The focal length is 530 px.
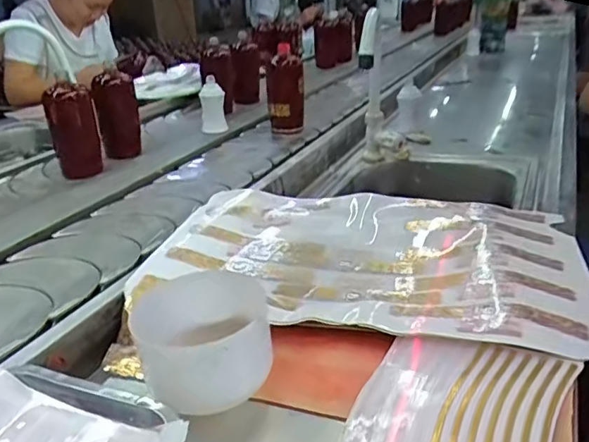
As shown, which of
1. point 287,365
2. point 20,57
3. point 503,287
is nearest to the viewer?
point 287,365

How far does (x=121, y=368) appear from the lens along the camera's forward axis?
0.542 metres

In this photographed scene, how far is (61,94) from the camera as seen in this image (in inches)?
38.86

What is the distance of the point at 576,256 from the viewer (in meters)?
0.666

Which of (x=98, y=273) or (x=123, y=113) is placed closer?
(x=98, y=273)

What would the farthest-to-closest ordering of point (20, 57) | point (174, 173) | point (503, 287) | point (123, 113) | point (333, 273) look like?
point (20, 57) → point (123, 113) → point (174, 173) → point (333, 273) → point (503, 287)

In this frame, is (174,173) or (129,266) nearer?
(129,266)

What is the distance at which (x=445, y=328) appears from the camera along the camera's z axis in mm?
519

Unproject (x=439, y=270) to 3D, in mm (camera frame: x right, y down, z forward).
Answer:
(174, 59, 637)

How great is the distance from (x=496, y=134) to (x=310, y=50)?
1699 mm

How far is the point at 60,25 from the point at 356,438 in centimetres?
192.4

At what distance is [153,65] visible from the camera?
1.872m

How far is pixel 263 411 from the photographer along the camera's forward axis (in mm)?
474

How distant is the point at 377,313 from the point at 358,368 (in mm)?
75

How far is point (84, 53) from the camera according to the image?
6.521 ft

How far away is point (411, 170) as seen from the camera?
44.46 inches

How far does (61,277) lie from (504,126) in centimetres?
102.5

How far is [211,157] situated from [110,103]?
0.243 m

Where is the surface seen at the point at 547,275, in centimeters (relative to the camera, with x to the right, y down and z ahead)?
(29.1, 6.3, 61.0)

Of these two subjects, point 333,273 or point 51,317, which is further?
point 333,273

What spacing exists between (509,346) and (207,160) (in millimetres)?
752

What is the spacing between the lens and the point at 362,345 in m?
0.523

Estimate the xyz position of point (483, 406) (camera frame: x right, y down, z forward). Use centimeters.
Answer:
(15.6, 15.3, 43.8)
